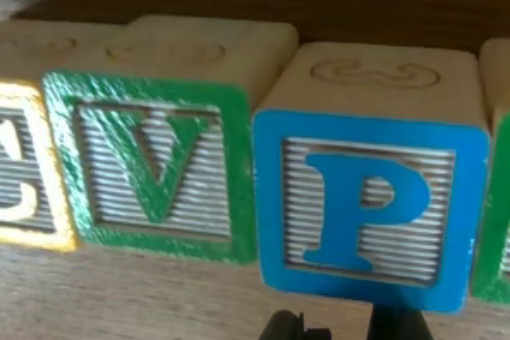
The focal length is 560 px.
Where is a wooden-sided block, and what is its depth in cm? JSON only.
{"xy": [155, 95], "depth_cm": 7.4}
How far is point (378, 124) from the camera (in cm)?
6.9
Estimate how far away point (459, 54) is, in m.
0.090
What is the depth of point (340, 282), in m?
0.081
